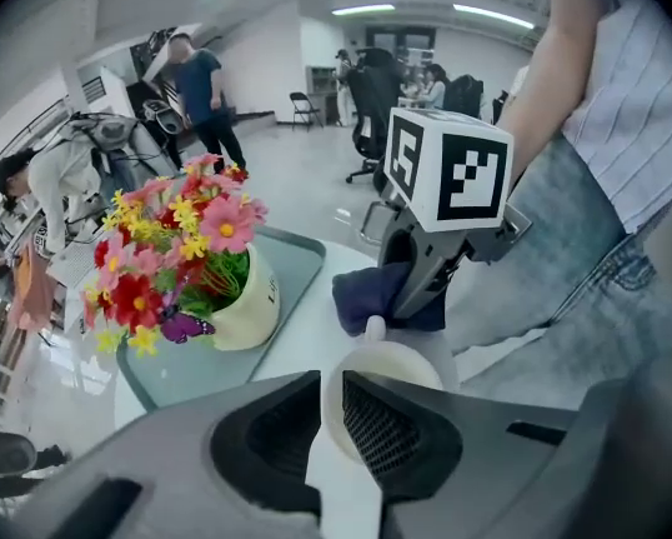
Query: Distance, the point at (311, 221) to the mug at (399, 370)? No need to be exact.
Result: 1430 mm
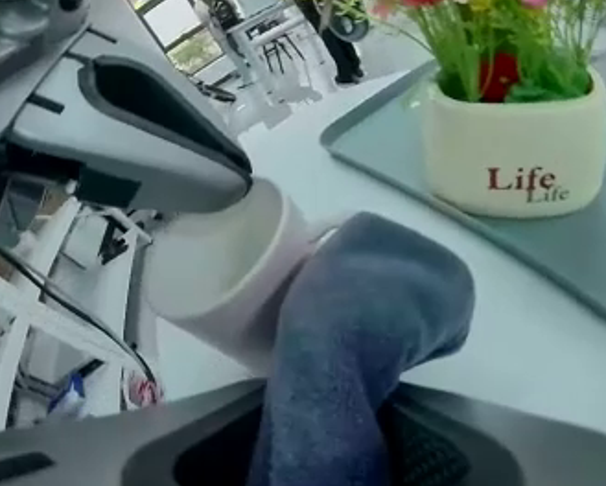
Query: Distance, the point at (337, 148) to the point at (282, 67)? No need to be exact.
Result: 3391 mm
